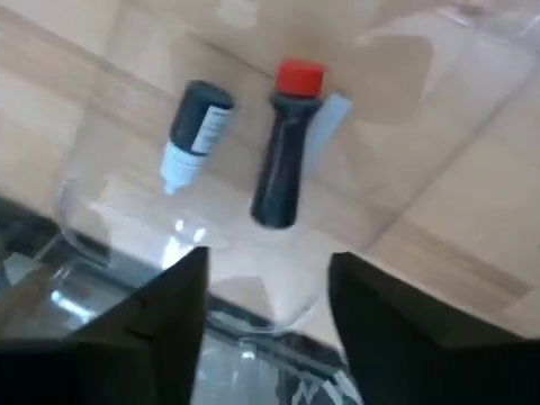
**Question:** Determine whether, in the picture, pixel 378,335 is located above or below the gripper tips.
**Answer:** below

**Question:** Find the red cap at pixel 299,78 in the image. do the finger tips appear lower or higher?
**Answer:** lower

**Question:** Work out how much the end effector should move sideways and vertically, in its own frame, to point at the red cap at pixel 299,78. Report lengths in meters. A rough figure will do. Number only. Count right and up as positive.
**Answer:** (0.01, 0.05)

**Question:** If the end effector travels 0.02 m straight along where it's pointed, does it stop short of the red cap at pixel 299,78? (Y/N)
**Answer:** Y

